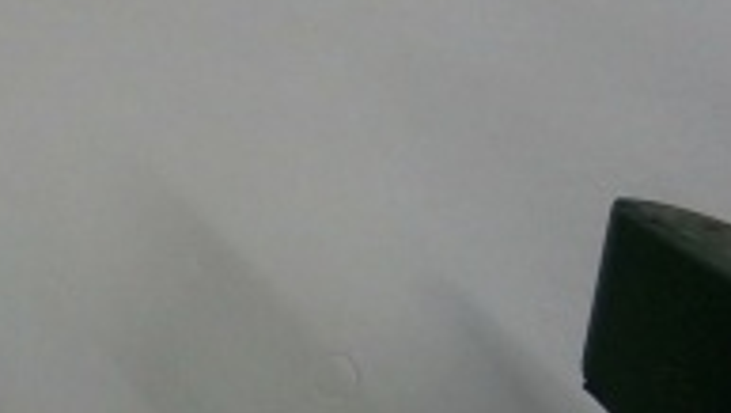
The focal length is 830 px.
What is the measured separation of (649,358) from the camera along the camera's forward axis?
93mm

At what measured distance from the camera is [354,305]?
0.130 m

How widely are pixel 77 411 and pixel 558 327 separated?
7.4 cm

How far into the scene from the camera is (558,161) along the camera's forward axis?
0.141 m

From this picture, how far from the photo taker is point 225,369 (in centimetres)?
12.5

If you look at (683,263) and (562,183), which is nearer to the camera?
(683,263)

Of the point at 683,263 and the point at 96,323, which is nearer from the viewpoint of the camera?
the point at 683,263

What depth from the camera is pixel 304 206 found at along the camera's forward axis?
0.453ft

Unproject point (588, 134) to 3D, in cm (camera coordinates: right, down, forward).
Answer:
(3.5, -1.1, 14.3)

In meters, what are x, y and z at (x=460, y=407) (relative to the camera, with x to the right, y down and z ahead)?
(0.013, 0.029, 0.122)

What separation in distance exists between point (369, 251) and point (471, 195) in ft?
0.063

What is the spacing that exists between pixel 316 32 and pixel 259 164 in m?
0.029

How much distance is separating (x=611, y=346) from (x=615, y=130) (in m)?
0.054

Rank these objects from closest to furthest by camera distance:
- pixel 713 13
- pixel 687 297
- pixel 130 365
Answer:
pixel 687 297 < pixel 130 365 < pixel 713 13

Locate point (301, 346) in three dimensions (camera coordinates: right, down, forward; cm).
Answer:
(-1.0, 2.2, 12.7)

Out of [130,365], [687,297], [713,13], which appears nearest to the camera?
[687,297]

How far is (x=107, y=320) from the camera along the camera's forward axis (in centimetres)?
12.8

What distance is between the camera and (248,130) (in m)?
0.145

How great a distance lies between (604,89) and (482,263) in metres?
0.038

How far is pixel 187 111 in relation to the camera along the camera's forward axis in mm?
147

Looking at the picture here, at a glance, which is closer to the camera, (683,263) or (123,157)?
(683,263)

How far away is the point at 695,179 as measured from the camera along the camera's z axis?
0.139 m

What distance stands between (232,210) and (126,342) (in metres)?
0.028
